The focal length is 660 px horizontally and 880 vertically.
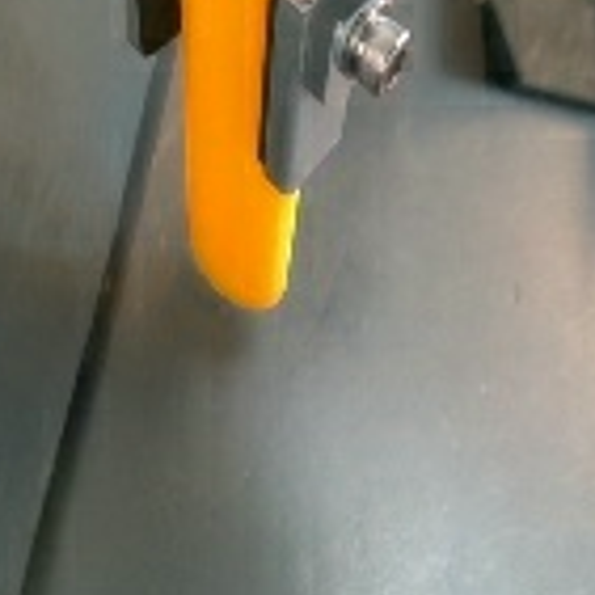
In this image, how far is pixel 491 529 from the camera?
0.718 feet

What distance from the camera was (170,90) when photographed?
0.26 m

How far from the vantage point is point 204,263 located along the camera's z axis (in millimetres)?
193

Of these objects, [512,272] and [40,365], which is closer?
[40,365]

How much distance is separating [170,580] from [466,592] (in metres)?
0.09

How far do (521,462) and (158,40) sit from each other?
6.11 inches

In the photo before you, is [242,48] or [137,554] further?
[137,554]

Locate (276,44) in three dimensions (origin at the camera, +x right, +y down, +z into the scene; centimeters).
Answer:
(-0.4, -3.6, 12.2)

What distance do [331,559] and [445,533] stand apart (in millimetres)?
36

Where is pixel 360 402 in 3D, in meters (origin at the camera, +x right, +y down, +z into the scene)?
(0.020, 0.025, 0.226)

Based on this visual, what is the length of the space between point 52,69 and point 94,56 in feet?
0.07

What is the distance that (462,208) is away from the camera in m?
0.26

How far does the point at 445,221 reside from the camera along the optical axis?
0.846ft

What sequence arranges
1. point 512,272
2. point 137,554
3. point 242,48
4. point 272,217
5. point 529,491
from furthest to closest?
point 512,272 → point 529,491 → point 137,554 → point 272,217 → point 242,48

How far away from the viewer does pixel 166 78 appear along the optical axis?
0.26 metres

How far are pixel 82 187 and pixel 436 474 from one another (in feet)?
0.44

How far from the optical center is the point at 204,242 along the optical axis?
7.25 inches

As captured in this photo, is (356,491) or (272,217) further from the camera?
(356,491)

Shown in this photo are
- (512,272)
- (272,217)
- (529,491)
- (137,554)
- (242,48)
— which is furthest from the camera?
(512,272)

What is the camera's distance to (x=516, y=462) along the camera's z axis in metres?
0.23

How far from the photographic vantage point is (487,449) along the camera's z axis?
228 mm

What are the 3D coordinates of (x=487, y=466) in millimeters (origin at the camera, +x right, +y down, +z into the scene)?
(59, 40, 226)

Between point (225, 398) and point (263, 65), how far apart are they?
10.4cm
